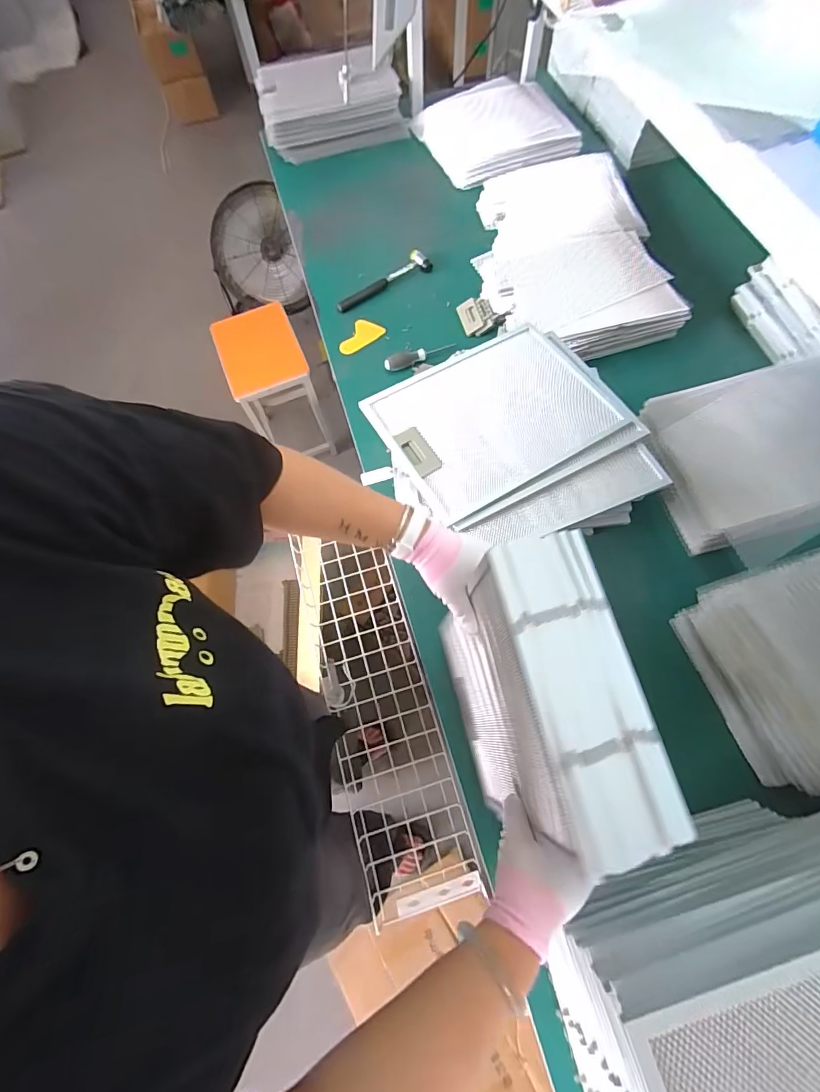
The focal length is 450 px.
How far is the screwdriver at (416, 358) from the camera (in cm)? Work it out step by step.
Edges: (383, 364), (457, 350)
Physical size parallel to the image plane ≈ 15.5 cm
Size in pixels = √((457 − 383)² + (364 − 350)²) = 75 px
Depth = focal length × physical size / size in pixels = 450 × 15.5 / 75 = 93.0 cm
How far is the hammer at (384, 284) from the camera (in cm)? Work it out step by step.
Edges: (337, 307), (431, 261)
Physical size parallel to the image plane ≈ 24.0 cm
Size in pixels = √((431 − 337)² + (307 − 261)²) = 105 px
Depth = focal length × physical size / size in pixels = 450 × 24.0 / 105 = 102.9 cm
